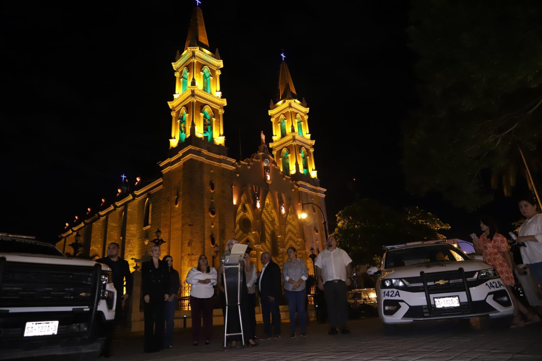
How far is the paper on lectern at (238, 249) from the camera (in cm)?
584.4
